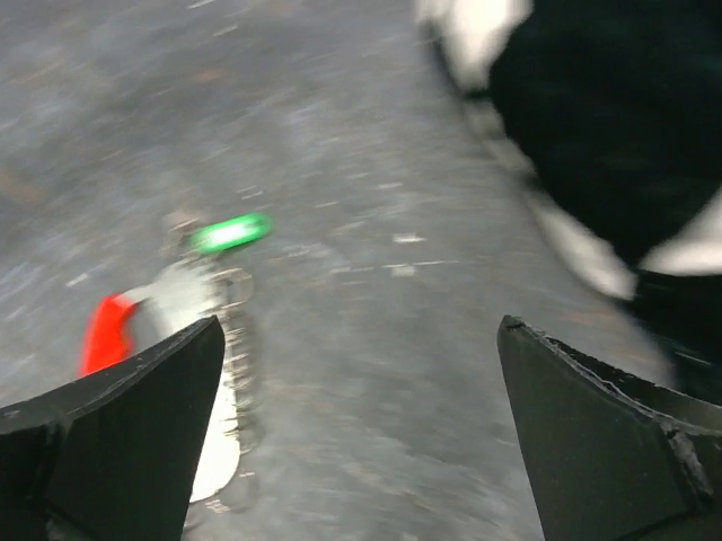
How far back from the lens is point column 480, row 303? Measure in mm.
Roughly 312 millimeters from the viewpoint.
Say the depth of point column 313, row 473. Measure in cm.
It's about 27.1 centimeters away.
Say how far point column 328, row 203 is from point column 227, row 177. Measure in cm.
~8.0 centimeters
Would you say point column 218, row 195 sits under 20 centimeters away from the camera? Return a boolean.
False
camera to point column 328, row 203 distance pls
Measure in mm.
I'd estimate 349 millimeters.
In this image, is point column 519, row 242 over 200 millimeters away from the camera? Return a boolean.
True
